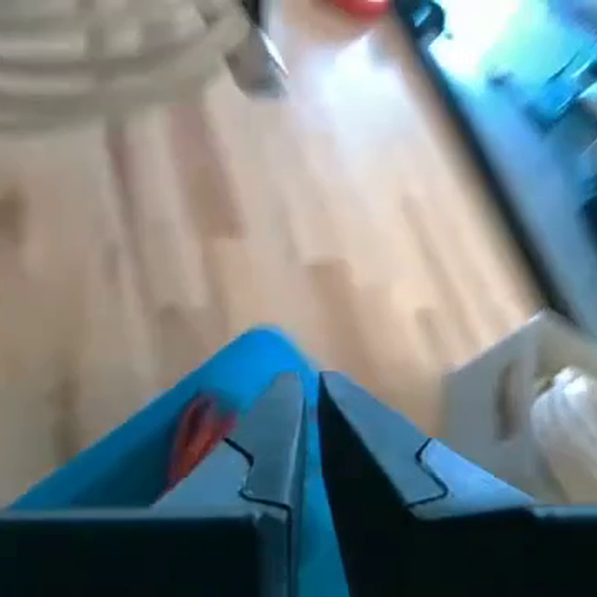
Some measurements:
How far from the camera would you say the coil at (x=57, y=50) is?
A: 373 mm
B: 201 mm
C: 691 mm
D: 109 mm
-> A
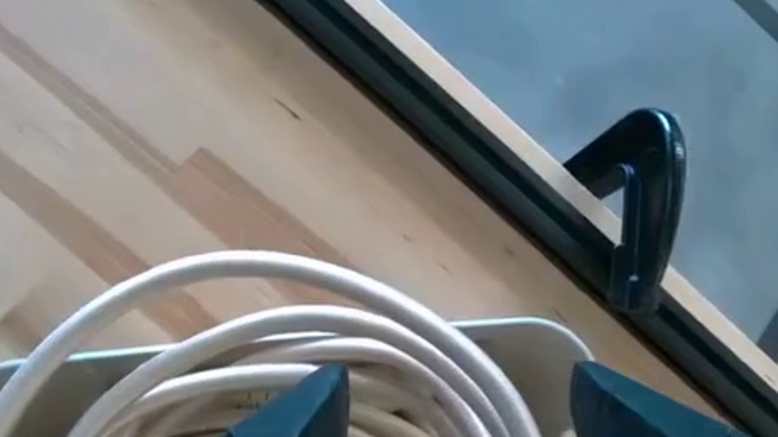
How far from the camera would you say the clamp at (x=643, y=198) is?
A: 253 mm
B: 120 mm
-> A
